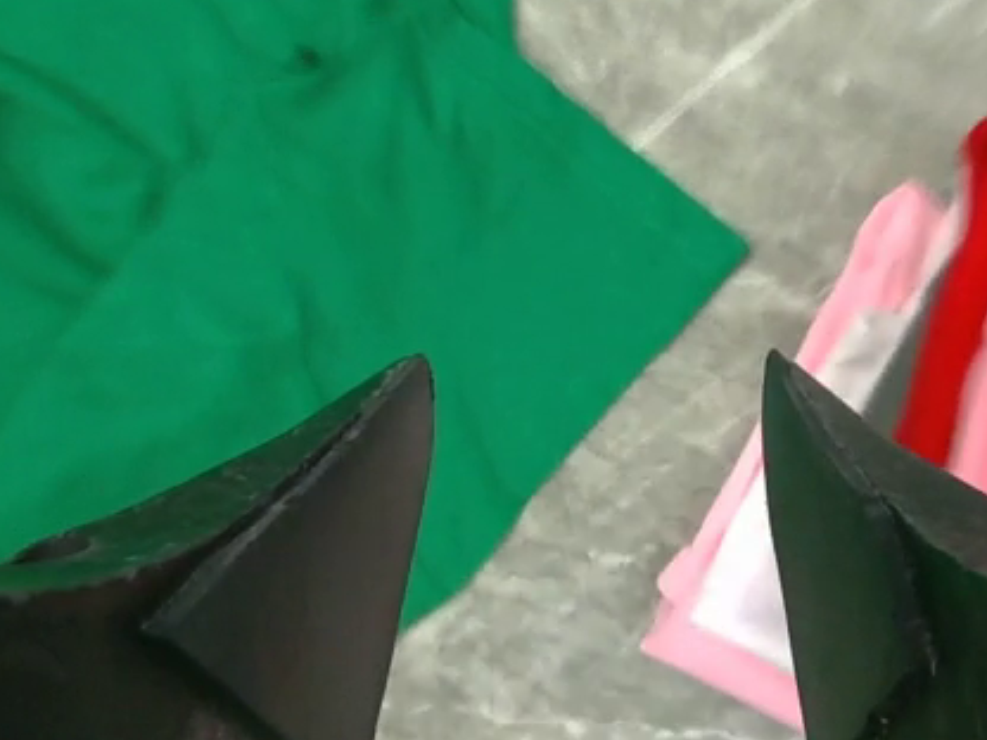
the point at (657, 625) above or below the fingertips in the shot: below
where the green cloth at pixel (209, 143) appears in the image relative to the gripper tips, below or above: above
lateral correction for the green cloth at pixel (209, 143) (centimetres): 15 to the left
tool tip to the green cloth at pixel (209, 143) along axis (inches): 7
